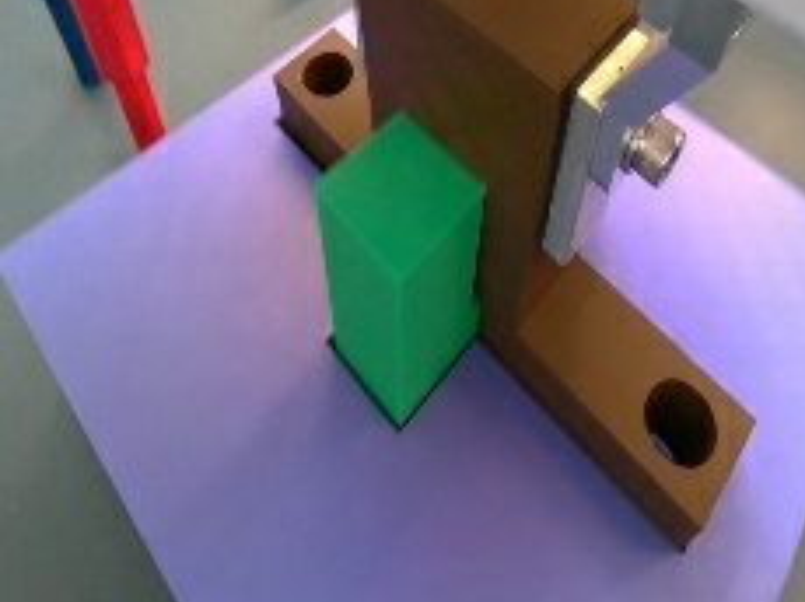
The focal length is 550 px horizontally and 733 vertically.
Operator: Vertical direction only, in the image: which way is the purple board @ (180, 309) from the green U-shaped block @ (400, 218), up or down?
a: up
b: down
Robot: b
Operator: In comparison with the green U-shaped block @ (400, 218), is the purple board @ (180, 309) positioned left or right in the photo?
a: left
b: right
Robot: a
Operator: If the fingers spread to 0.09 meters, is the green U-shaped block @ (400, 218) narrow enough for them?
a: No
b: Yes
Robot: b
